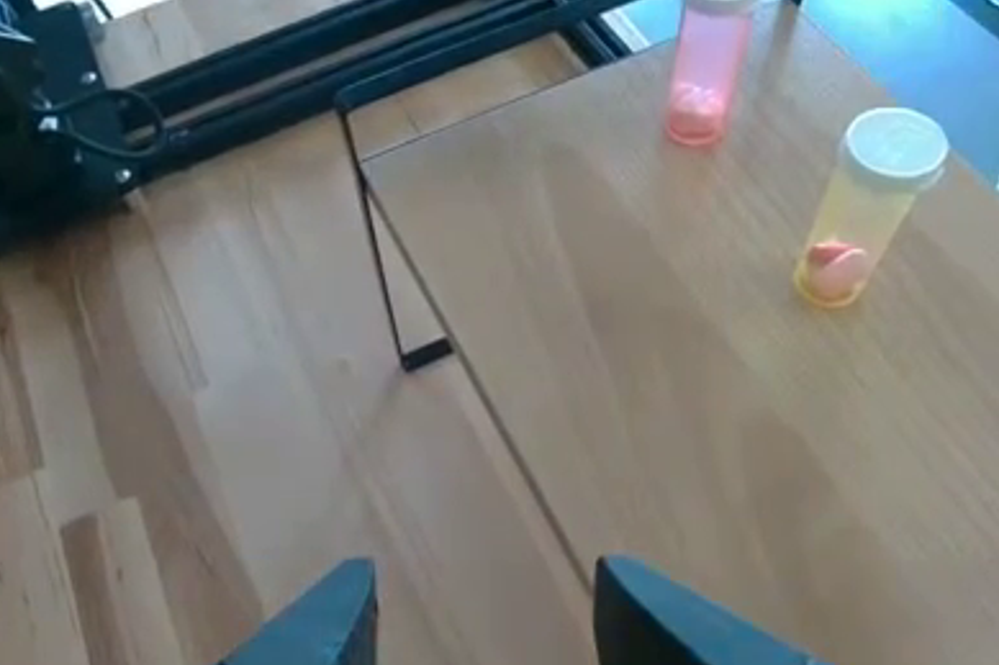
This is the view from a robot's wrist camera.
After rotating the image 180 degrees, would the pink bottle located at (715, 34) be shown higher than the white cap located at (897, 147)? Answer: No
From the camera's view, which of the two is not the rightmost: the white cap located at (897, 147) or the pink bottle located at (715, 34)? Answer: The pink bottle
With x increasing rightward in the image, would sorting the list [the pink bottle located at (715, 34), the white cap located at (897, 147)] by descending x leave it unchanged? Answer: No
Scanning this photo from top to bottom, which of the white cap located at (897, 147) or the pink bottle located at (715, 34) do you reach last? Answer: The white cap
